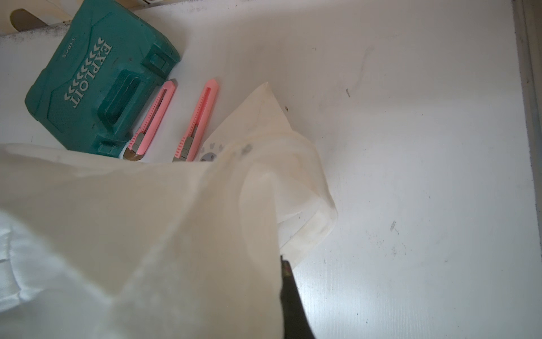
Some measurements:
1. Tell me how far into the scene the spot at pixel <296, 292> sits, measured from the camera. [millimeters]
74 mm
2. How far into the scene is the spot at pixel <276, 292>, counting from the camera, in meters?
0.077 m
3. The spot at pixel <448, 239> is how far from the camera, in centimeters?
26.3 cm
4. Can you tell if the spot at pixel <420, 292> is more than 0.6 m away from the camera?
No
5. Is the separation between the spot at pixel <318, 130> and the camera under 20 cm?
No
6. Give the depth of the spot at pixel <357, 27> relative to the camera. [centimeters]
31.2 cm
